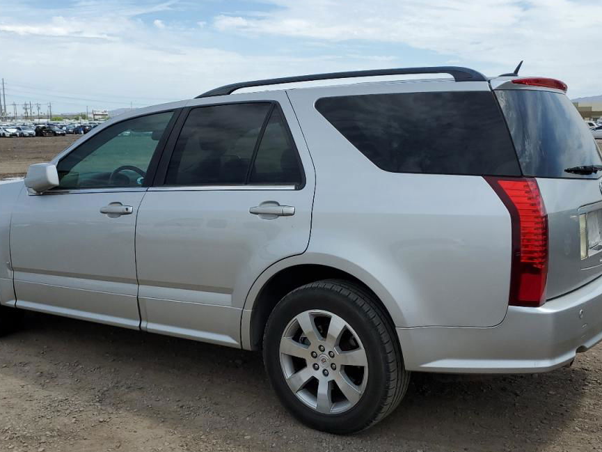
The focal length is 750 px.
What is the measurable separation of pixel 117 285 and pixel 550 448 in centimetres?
266

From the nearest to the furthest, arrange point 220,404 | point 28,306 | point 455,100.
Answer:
point 455,100, point 220,404, point 28,306

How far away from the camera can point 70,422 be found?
4078 millimetres

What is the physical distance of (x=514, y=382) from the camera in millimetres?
4543

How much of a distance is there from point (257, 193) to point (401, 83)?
952 mm

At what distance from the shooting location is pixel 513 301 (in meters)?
3.34

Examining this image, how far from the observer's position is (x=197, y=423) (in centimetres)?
405

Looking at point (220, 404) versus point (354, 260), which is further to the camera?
point (220, 404)

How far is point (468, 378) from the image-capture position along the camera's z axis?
4.65m

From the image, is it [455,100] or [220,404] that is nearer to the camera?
[455,100]

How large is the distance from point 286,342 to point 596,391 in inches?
75.9

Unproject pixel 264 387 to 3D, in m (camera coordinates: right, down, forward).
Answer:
(-0.22, 0.99, 4.57)

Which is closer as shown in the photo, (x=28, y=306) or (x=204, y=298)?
(x=204, y=298)

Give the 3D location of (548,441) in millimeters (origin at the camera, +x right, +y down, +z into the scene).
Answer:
(1257, 1090, 3745)

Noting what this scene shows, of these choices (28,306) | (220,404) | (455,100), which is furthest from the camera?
(28,306)

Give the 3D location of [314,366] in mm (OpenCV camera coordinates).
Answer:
(72, 720, 3809)

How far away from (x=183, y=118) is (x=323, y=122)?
1.05 metres

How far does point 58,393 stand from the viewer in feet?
14.8

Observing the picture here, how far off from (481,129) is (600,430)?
171cm

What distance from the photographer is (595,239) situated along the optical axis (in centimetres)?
379

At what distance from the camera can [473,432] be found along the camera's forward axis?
153 inches

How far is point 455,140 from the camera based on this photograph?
355 centimetres

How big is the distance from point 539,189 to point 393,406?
127 centimetres
